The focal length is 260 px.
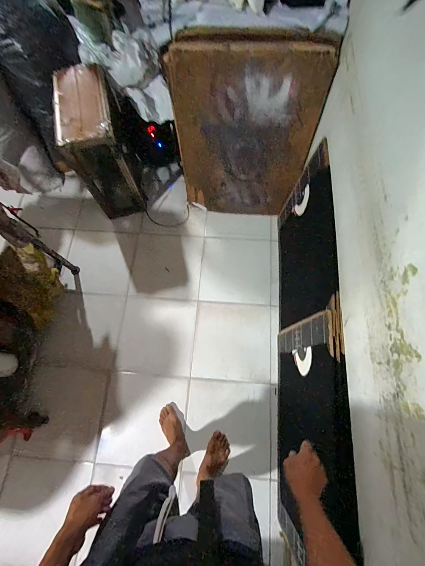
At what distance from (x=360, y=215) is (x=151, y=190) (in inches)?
56.36

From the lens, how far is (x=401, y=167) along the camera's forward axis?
57.5cm

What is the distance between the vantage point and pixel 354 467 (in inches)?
26.32

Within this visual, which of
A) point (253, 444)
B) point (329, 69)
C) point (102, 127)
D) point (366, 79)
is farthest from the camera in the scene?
point (253, 444)

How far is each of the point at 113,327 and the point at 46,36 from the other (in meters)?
1.477

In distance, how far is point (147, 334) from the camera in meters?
1.407

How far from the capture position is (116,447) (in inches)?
48.01

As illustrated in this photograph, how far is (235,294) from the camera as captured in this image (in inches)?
57.70

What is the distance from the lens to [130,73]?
132.7cm

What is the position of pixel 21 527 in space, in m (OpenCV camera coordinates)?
(-0.903, 1.158, 1.221)

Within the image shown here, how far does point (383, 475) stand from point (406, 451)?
0.110 m

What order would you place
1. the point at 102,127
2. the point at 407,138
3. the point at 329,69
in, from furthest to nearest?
1. the point at 102,127
2. the point at 329,69
3. the point at 407,138

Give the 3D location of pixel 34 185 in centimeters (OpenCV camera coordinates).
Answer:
(-119.4, -65.6, 172.6)

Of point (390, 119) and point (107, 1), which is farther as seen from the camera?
point (107, 1)

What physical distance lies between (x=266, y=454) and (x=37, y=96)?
2207 mm

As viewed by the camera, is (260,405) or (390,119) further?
(260,405)

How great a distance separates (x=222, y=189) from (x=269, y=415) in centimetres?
123.4

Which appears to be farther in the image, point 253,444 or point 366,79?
point 253,444

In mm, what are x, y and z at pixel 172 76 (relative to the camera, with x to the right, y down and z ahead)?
(-166, -849, 1058)

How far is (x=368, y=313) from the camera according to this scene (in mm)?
655

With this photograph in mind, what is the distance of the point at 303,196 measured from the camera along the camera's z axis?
121.3 centimetres

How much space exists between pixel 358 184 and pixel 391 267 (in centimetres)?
29.9

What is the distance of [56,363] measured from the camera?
1330 mm
